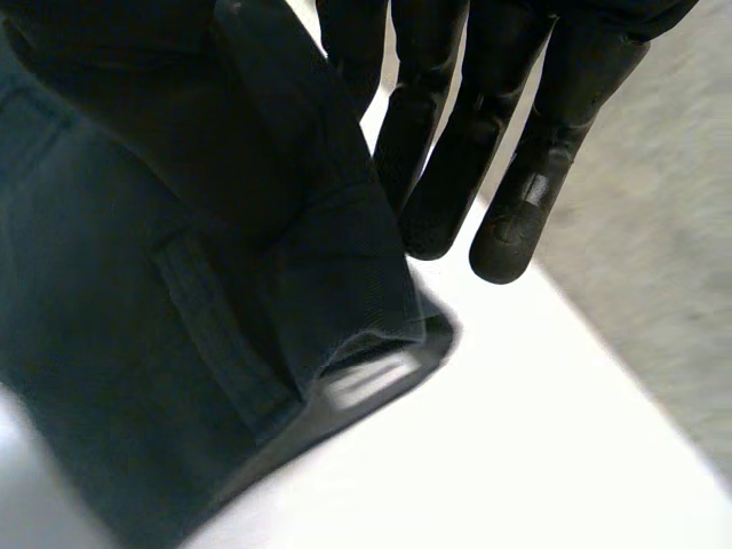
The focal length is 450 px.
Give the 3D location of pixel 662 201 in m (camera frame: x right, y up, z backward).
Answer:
(0.370, 0.085, -0.549)

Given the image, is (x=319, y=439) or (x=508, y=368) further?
(x=508, y=368)

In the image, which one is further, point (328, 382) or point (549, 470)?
point (549, 470)

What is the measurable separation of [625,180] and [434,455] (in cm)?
46.4

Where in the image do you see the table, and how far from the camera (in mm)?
[515,459], 334 mm

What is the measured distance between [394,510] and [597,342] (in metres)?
0.47

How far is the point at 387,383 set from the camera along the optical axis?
0.30m

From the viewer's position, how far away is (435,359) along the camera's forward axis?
1.137 ft

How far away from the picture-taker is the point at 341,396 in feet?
0.87

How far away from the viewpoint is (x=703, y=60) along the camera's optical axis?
19.69 inches

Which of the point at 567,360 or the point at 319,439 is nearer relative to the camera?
the point at 319,439

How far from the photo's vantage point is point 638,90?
53.8 centimetres

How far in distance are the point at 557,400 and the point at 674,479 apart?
195mm

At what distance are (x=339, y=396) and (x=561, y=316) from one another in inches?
16.17

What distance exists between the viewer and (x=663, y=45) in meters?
0.52

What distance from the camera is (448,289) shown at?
0.43 metres

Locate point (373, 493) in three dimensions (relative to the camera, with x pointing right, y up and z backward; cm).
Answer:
(0.6, -11.9, -24.0)

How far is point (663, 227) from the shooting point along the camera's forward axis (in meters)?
0.55

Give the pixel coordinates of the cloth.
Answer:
(138, 287)
